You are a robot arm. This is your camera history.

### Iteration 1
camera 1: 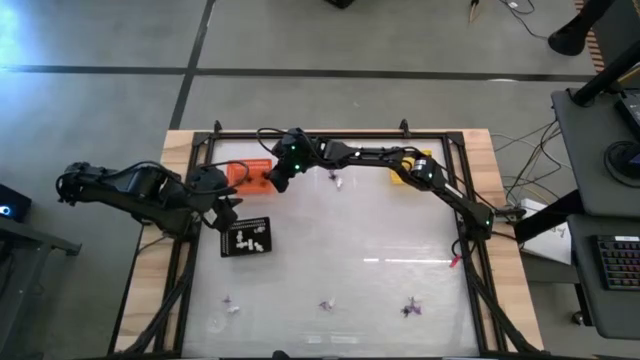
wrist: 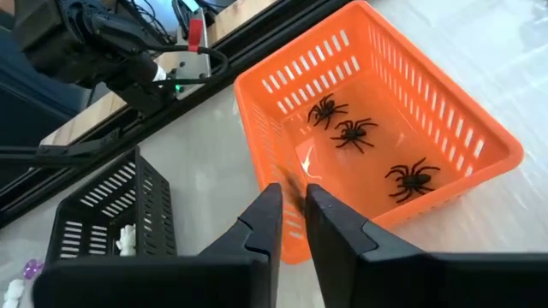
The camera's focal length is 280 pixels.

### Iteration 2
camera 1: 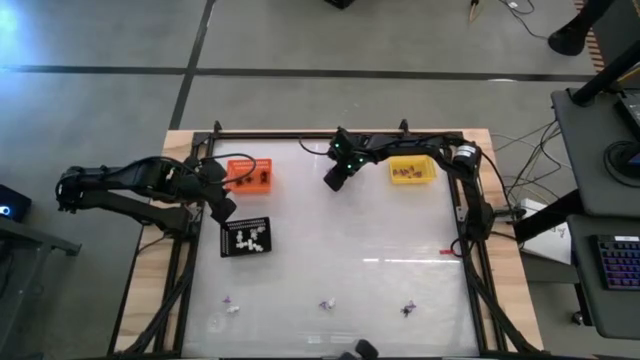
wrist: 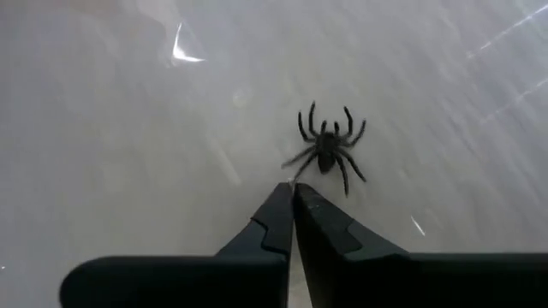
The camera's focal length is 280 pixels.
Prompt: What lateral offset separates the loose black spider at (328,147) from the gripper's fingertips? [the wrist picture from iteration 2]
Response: For the loose black spider at (328,147): 0.011 m right.

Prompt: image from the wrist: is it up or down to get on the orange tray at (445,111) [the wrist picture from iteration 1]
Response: Camera frame says up.

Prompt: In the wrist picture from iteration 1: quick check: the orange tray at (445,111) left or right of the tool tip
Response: Hmm, right.

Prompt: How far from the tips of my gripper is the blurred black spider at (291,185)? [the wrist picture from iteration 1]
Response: Looks like 0.074 m.

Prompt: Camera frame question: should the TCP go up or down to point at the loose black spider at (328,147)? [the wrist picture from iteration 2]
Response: Camera frame says up.

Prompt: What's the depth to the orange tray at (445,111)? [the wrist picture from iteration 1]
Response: Depth: 0.145 m.

